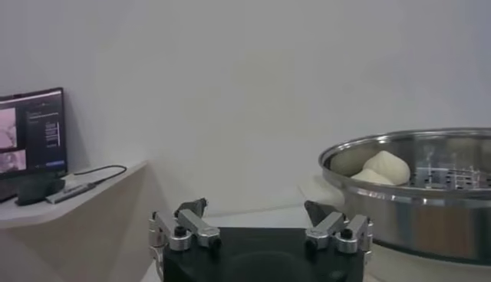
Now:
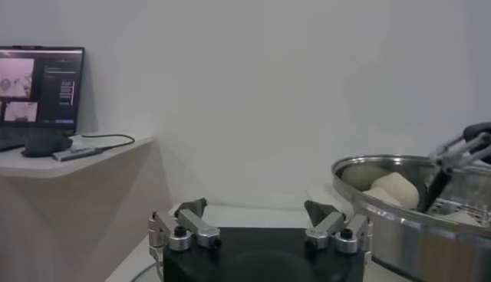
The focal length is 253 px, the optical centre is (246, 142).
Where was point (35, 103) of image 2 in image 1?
[23, 151]
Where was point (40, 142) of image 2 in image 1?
[32, 189]
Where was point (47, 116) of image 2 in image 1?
[36, 162]
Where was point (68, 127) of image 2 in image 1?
[59, 168]
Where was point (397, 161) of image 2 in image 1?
[382, 139]
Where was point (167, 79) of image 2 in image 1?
[149, 102]
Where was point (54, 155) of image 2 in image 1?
[47, 198]
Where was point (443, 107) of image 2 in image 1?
[418, 79]
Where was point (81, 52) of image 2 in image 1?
[60, 92]
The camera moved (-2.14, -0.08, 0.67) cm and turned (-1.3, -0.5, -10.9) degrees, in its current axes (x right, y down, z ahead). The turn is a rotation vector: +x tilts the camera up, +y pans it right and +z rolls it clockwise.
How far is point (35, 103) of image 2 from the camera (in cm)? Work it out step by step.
In image 1: (23, 151)
Lens distortion: small
Corrected for the turn = (23, 151) rotated by (1.3, 0.5, 10.9) degrees = (29, 103)
Disparity in x = 29 − 35 = -6 px, too small to triangulate
Depth ≈ 73.3 cm
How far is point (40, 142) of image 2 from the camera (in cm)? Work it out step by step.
In image 1: (32, 189)
Lens distortion: small
Corrected for the turn = (32, 189) rotated by (1.3, 0.5, 10.9) degrees = (32, 142)
Disparity in x = 32 − 40 = -8 px, too small to triangulate
Depth ≈ 49.1 cm
